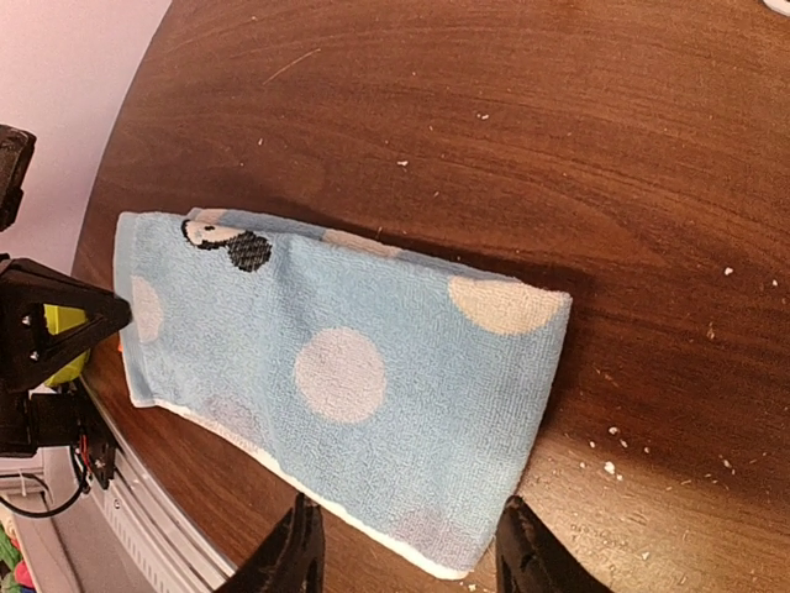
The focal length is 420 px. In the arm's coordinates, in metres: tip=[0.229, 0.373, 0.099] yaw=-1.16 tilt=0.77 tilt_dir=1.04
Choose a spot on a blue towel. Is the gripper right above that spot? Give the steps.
Blue towel: pixel (383, 373)
Going straight down, the gripper lands at: (496, 461)
Gap right in the image ≈ -0.049 m
Gap up in the image ≈ 0.035 m
Image right, in the arm's axes = (cos(yaw), sin(yaw)) = (cos(-1.16), sin(-1.16)) = (0.399, -0.917)
Image up, in the arm's axes = (-sin(yaw), cos(yaw)) = (0.917, 0.399)
Move = gap right × image right + gap up × image up = -0.049 × (0.399, -0.917) + 0.035 × (0.917, 0.399) = (0.013, 0.059) m
Target = tip + move = (0.229, 0.373) + (0.013, 0.059) = (0.242, 0.432) m
Length of the move = √(0.013² + 0.059²) = 0.060 m
Lined up (within 0.02 m)? 0.060 ≥ 0.02, so no
